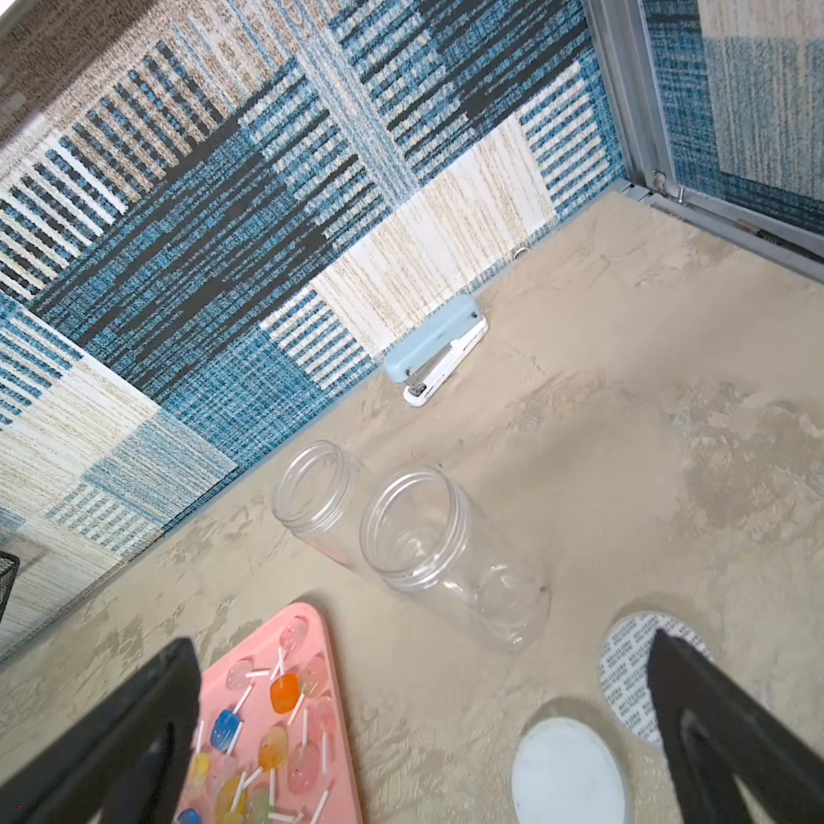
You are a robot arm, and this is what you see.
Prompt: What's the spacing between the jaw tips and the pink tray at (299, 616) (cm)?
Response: The gap is 31.4 centimeters.

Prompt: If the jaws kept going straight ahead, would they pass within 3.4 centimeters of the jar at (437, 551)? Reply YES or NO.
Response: NO

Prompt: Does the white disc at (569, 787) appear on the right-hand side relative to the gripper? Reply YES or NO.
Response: YES

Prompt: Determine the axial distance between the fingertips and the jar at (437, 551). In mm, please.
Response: Something like 90 millimeters.

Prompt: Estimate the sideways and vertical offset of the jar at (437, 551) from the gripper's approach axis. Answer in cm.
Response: To center the jar at (437, 551) on the tool axis, the gripper moves 0.3 centimeters right and 5.2 centimeters down.

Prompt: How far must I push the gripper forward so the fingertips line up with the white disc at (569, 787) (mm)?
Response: 57 millimeters ahead.

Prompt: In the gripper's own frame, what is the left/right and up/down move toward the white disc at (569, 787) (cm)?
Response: Move the gripper 6.6 centimeters right and 15.7 centimeters down.

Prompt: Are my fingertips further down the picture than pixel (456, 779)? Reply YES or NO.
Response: NO.

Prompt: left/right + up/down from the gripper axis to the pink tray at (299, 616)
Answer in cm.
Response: To line the gripper up with the pink tray at (299, 616) in its own frame, it should move 10.5 centimeters left and 21.8 centimeters down.

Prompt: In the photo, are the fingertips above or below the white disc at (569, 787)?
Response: The fingertips appear above the white disc at (569, 787) in the photo.

